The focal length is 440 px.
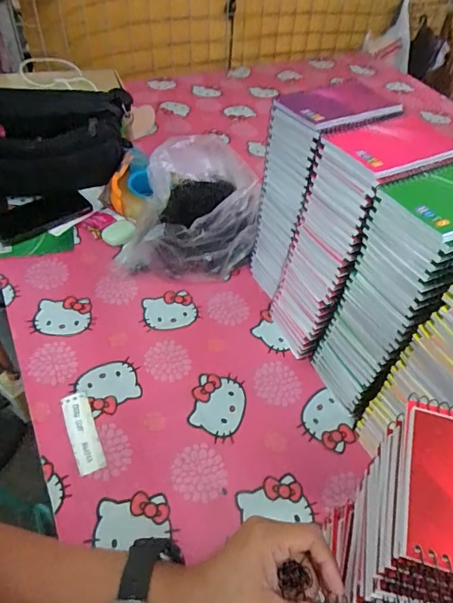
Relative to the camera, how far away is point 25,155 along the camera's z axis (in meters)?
0.777

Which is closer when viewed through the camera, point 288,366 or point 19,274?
point 288,366

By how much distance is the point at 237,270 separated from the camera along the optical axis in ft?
2.392

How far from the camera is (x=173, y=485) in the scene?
19.55 inches

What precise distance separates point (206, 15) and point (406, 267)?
1237 mm

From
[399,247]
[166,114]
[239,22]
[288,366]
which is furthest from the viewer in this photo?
[239,22]

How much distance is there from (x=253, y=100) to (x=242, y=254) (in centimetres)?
62.3

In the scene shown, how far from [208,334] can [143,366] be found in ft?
0.336

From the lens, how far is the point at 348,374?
0.545 m

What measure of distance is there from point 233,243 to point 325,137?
0.269 meters

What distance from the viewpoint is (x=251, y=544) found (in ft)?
1.006

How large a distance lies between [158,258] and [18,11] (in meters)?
1.040

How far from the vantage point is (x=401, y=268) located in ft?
1.351

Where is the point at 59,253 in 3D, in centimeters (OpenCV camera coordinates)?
(-27.3, -7.8, 73.0)

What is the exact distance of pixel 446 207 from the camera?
440mm

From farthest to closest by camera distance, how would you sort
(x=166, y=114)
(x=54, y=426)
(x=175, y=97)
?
(x=175, y=97) > (x=166, y=114) > (x=54, y=426)

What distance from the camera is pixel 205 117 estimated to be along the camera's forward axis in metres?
1.114

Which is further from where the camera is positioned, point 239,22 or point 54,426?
point 239,22

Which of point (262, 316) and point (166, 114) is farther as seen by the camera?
point (166, 114)

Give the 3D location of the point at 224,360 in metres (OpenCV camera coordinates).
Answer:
(-0.003, 0.083, 0.611)

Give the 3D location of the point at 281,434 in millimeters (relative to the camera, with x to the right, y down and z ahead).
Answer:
(69, 166, 542)

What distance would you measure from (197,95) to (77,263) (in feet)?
2.303

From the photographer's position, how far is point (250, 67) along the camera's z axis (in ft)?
4.366
